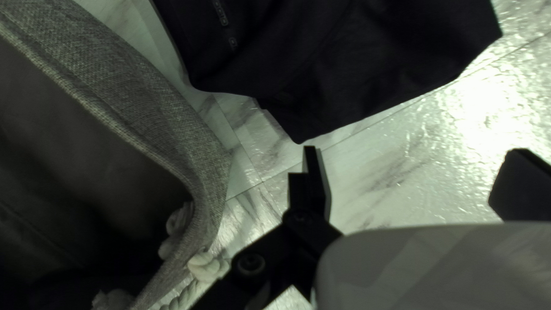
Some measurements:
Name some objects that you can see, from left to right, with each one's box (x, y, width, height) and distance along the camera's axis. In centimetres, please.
gray fabric basket: [0, 0, 230, 310]; 19.9 cm
black cloth garment: [152, 0, 350, 144]; 23.9 cm

